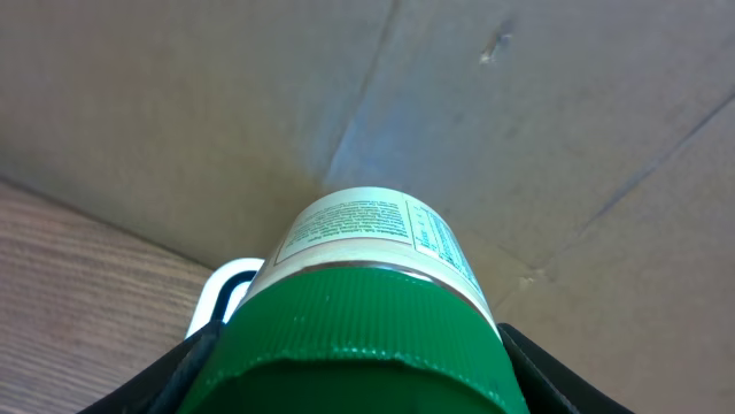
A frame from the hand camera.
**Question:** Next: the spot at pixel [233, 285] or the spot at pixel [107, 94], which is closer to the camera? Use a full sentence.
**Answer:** Measured from the camera, the closer of the spot at pixel [233, 285] and the spot at pixel [107, 94] is the spot at pixel [233, 285].

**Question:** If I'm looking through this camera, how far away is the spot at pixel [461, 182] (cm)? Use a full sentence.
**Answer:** The spot at pixel [461, 182] has a depth from the camera of 20.6 centimeters.

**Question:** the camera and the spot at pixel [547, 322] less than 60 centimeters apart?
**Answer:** Yes

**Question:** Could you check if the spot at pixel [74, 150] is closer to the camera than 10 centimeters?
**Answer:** No

